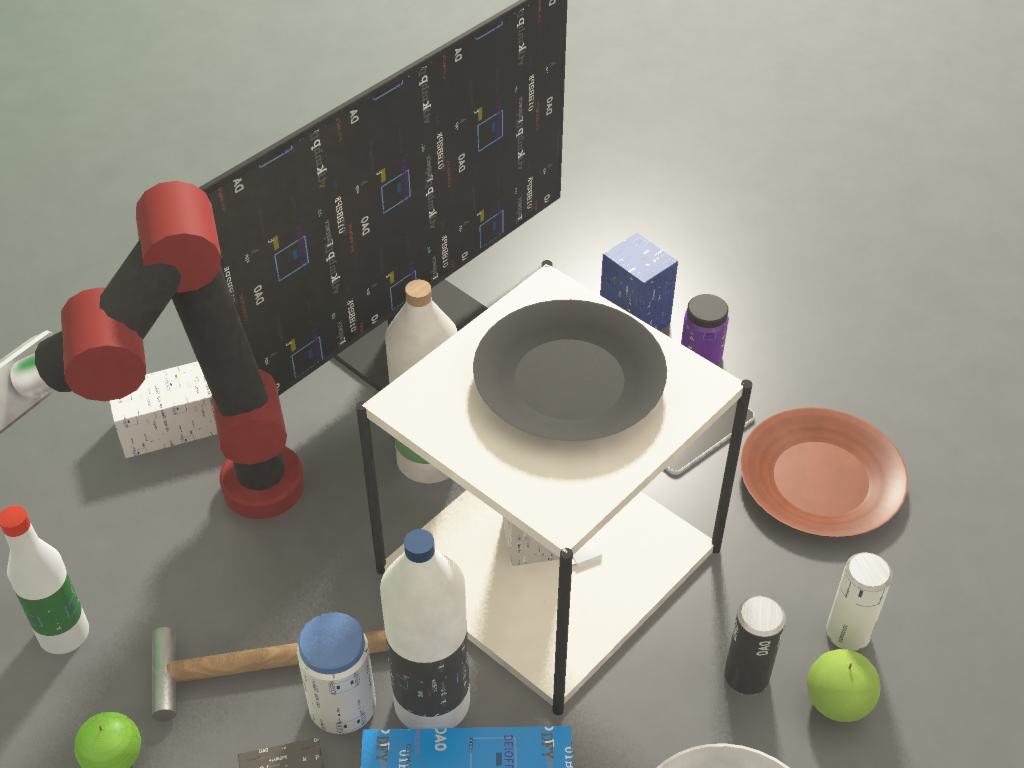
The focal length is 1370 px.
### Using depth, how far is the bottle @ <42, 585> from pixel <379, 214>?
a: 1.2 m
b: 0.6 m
b

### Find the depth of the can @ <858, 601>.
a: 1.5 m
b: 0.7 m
a

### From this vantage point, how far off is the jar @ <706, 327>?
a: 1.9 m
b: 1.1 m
a

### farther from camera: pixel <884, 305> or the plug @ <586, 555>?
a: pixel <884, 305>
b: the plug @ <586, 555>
a

